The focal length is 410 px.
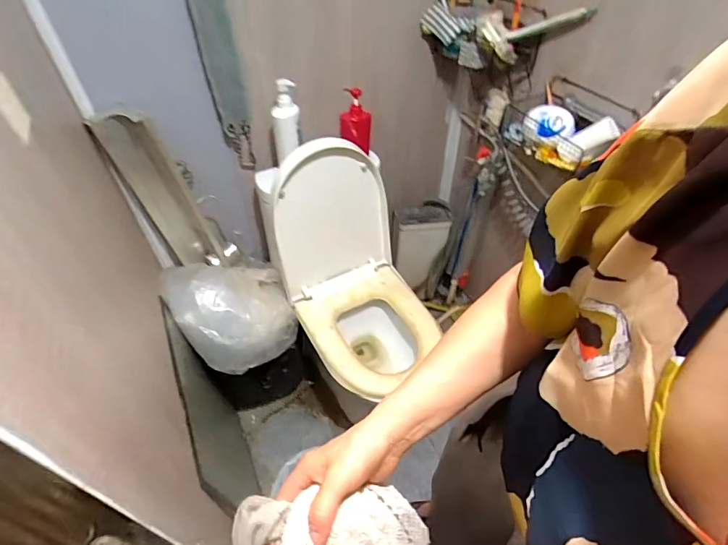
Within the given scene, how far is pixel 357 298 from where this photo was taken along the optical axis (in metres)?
1.278

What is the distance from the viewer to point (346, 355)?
3.782 feet

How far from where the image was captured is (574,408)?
29.1 cm

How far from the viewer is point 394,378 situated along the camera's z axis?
1102mm

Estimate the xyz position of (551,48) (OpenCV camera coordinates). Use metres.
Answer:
(0.464, -0.553, 1.017)

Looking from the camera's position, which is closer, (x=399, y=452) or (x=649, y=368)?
(x=649, y=368)

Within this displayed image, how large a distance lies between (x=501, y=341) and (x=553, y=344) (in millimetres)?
47

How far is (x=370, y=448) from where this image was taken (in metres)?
0.388

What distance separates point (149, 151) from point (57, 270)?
645 millimetres

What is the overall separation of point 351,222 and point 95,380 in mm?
901

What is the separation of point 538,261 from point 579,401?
11.5 cm

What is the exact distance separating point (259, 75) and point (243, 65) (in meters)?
0.058

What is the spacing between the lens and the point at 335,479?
1.221 feet

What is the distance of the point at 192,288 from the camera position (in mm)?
1087

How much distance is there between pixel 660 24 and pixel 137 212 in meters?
1.308

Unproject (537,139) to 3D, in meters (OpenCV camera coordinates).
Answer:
(0.432, -0.333, 1.027)

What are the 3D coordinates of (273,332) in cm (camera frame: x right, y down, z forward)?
(-26.0, 17.2, 119.0)

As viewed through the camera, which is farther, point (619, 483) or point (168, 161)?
point (168, 161)

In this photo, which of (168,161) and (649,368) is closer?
(649,368)

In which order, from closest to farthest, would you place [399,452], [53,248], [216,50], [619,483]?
1. [619,483]
2. [399,452]
3. [53,248]
4. [216,50]

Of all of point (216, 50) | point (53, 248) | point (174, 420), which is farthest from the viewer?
point (216, 50)

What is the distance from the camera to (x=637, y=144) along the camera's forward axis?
239 millimetres

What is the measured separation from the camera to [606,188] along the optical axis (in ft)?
0.853
